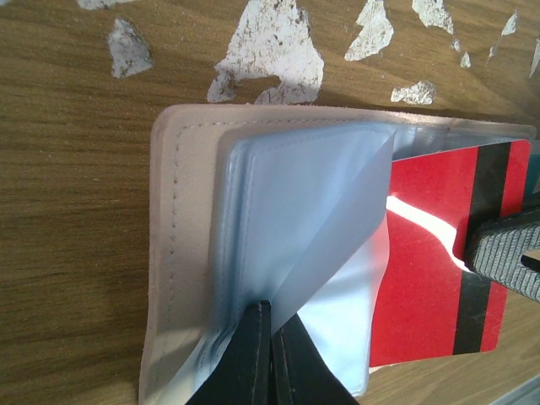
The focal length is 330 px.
Input: How far is the surface at x=480, y=345 from the surface at x=82, y=196?
Output: I get 14.8 centimetres.
Input: How far is the surface at x=449, y=343 from the surface at x=205, y=169?
Output: I get 11.4 centimetres.
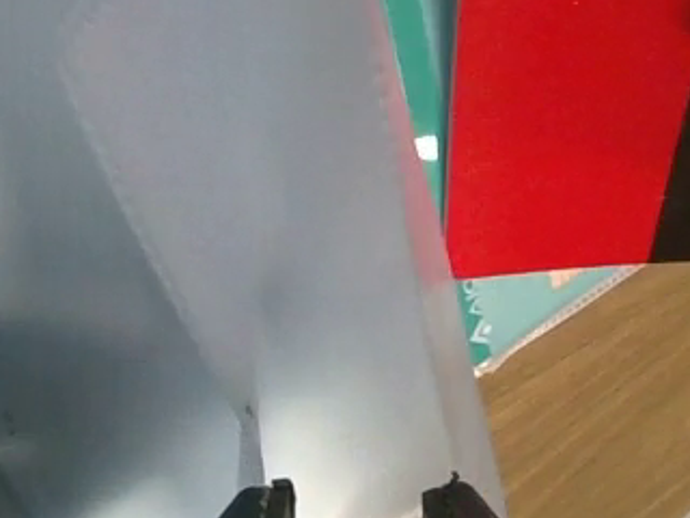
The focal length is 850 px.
Input: How far is the surface at x=117, y=167 from the surface at x=680, y=160?
Output: I get 8.7 centimetres.
Input: How far is the surface at x=415, y=5 from the surface at x=72, y=240?
Output: I get 5.9 centimetres.
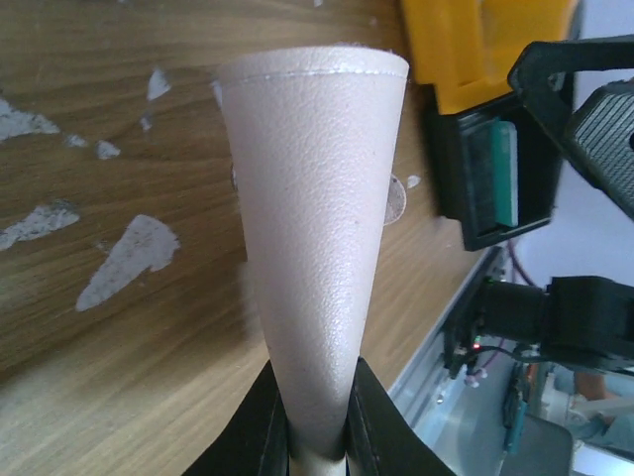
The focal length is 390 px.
Input: How far is the surface at x=449, y=240 from the surface at x=300, y=392?
Output: I get 30.8 centimetres.
Input: How far is the surface at x=75, y=311 from the surface at x=77, y=74?
Output: I get 6.1 centimetres.
